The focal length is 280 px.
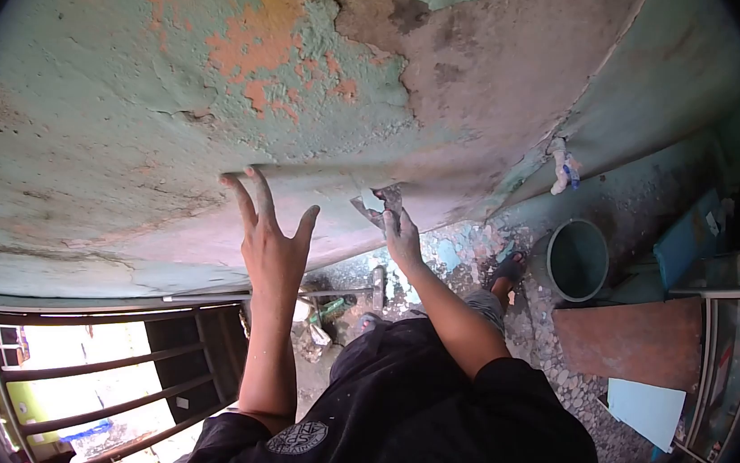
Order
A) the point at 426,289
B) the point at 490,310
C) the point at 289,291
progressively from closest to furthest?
the point at 289,291 < the point at 426,289 < the point at 490,310

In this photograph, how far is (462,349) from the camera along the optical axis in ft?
1.335

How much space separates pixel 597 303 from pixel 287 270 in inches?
58.45

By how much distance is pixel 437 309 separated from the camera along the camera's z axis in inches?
18.25

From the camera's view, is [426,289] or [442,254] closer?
[426,289]

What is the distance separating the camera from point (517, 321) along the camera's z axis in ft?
4.151

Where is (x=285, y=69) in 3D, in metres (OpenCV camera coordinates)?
(-0.060, -0.115, 0.165)

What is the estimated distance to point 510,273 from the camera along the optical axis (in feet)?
4.118

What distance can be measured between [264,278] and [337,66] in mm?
226

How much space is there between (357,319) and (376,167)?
1257 mm

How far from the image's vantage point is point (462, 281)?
133.3cm

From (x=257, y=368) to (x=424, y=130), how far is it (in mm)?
368

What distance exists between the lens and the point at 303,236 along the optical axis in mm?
321

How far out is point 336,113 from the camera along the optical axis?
238 millimetres

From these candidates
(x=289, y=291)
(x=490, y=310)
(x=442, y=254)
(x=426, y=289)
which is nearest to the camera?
(x=289, y=291)

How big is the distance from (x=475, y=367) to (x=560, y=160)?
409 mm

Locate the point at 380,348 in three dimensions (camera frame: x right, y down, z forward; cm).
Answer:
(2.0, 21.5, 47.6)

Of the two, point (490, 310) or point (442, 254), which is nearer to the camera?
point (490, 310)

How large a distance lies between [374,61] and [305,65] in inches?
2.05

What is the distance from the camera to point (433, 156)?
16.02 inches

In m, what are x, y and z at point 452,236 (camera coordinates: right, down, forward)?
(0.415, 0.028, 1.354)

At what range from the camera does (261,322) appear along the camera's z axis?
0.292 meters
